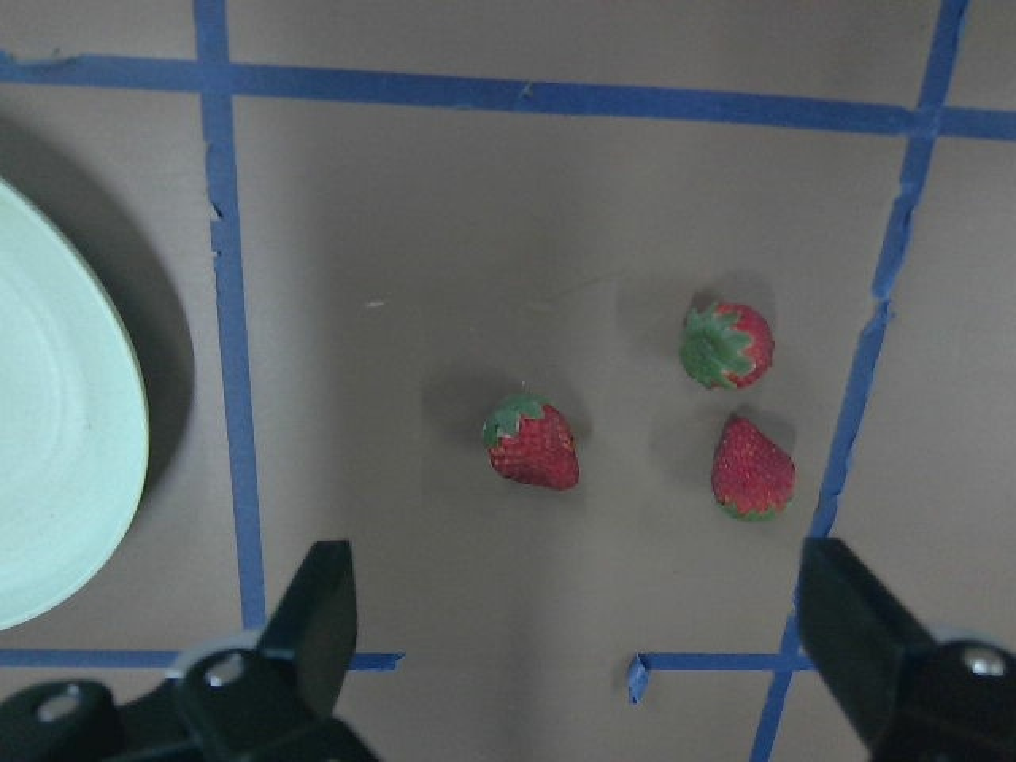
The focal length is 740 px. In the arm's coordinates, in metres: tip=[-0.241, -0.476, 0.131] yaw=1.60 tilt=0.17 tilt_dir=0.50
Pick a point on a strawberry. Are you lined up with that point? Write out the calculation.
Strawberry: pixel (527, 437)
Going straight down, the gripper lands at: (532, 363)
Error right in the picture: about -0.004 m
Error up in the picture: about -0.018 m
Picture right, in the arm's axes = (cos(yaw), sin(yaw)) = (cos(1.60), sin(1.60)) = (-0.029, 1.000)
Picture up, in the arm's axes = (-sin(yaw), cos(yaw)) = (-1.000, -0.029)
Move = error right * picture right + error up * picture up = -0.004 * (-0.029, 1.000) + (-0.018) * (-1.000, -0.029) = (0.018, -0.003) m
Target = tip + move = (-0.241, -0.476) + (0.018, -0.003) = (-0.223, -0.479) m
Distance to move = sqrt(0.018^2 + (-0.003)^2) = 0.018 m
Lined up (within 0.02 m)? 0.018 < 0.02, so yes
